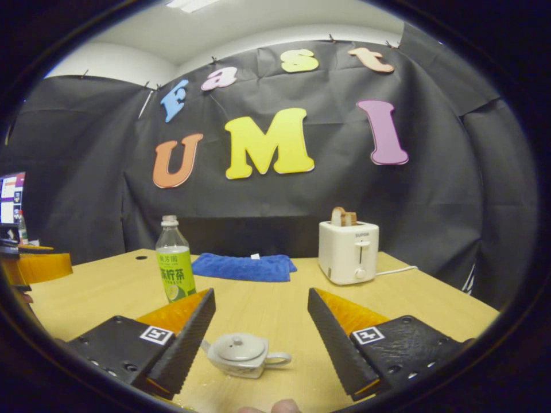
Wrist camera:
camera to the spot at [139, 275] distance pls 443 millimeters.
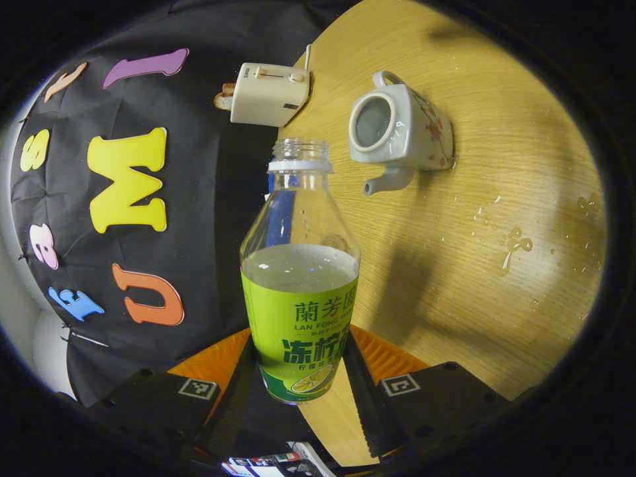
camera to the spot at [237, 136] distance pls 492 millimeters.
